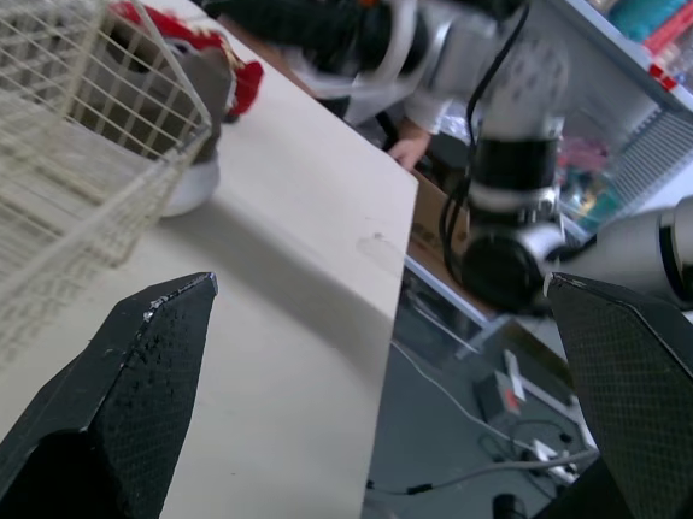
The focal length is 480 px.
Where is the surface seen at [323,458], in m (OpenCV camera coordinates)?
(-0.013, 0.111, 0.266)

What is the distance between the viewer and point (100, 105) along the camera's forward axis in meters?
0.28

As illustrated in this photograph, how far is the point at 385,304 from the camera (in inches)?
16.78

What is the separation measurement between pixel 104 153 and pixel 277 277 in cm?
14.4

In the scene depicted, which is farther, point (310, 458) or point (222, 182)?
point (222, 182)

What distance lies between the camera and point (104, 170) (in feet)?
0.97

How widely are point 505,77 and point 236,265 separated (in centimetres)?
22.6

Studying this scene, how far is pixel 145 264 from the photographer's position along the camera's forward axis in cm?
28.3

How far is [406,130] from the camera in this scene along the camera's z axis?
1056mm

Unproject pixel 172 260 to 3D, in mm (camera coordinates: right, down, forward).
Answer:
(-110, 1, 300)

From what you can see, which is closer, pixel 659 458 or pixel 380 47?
pixel 659 458

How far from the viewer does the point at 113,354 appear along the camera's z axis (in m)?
0.06

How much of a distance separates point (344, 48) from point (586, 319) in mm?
216

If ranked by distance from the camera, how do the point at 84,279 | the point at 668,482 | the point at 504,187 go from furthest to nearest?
the point at 504,187 > the point at 84,279 > the point at 668,482

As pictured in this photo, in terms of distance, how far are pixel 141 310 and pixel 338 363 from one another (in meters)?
0.27

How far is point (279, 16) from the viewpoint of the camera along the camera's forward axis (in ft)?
0.78

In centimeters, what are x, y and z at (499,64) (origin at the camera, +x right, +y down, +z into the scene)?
(10.1, -12.9, 31.4)

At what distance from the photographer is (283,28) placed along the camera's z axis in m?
0.24

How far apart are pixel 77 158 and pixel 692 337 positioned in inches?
12.56

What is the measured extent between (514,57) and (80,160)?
0.29 metres

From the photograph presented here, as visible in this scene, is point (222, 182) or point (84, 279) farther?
point (222, 182)

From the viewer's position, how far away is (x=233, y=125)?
19.45 inches

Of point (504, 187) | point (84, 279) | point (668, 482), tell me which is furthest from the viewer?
point (504, 187)
